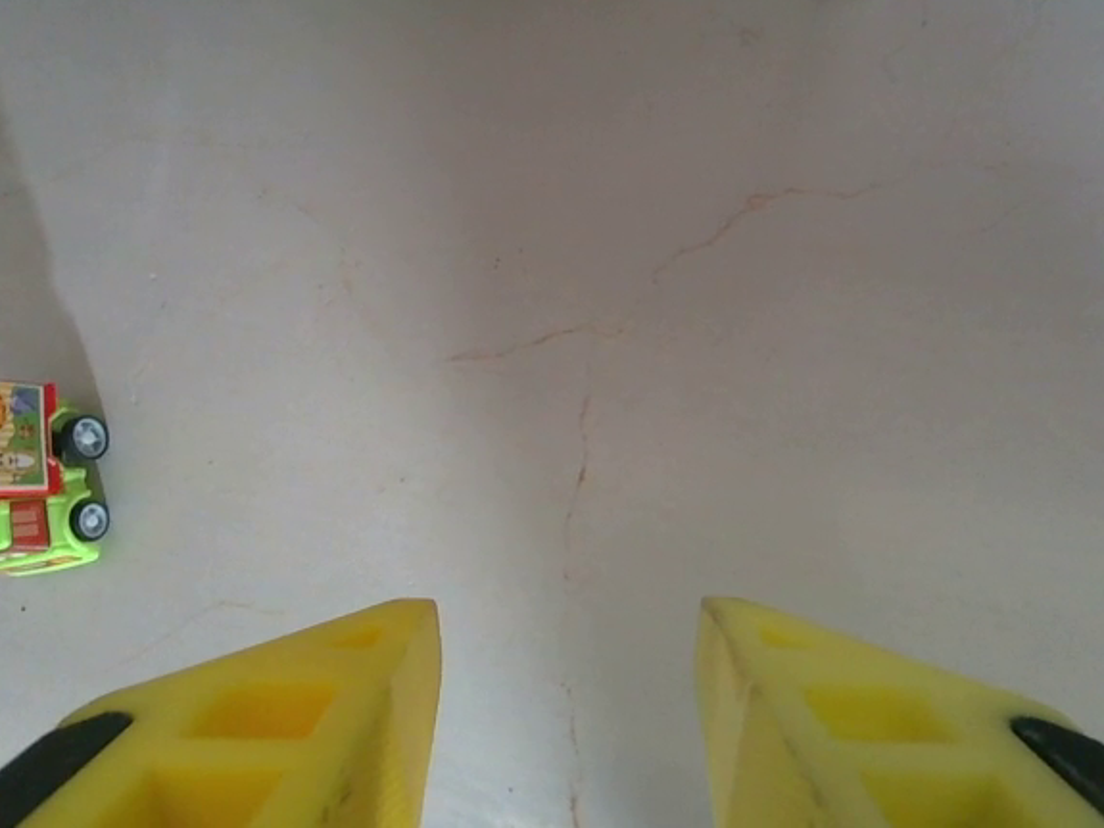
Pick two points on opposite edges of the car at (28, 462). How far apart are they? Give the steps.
Real size ~ 5.1 cm
Opposite edges: (28, 385), (28, 573)
Size in the image = 573 - 385 = 188 px
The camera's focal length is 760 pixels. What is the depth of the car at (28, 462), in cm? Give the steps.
Distance from the camera = focal length * real size / size in the image = 760 * 5.1 / 188 = 20.6 cm
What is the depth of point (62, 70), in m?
0.242
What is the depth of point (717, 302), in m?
0.175
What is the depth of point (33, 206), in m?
0.236
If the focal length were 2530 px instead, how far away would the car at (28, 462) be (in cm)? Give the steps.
Distance from the camera = focal length * real size / size in the image = 2530 * 5.1 / 188 = 68.6 cm
